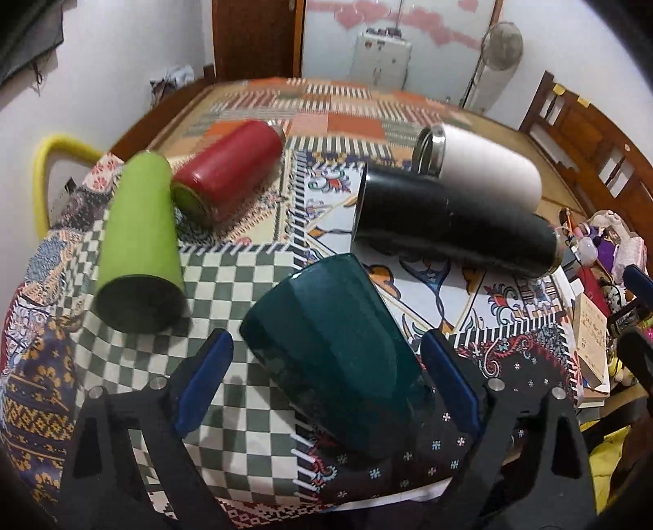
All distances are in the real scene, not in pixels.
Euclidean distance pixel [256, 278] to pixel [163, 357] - 9.1 cm
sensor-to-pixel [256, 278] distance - 17.9 cm
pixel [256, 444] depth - 11.3 cm
